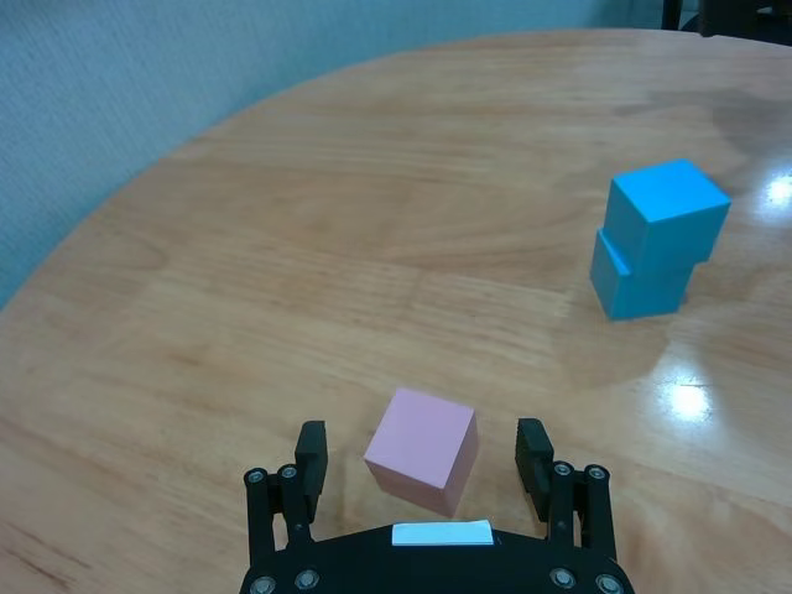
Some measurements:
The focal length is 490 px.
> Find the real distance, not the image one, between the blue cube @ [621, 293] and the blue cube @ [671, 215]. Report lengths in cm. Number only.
4.3
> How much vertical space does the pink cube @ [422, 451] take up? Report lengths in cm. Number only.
3.1
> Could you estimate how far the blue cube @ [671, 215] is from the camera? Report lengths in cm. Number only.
17.2
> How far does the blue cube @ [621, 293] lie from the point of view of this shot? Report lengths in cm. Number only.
20.5
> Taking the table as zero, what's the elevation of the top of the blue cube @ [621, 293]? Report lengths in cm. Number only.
3.0
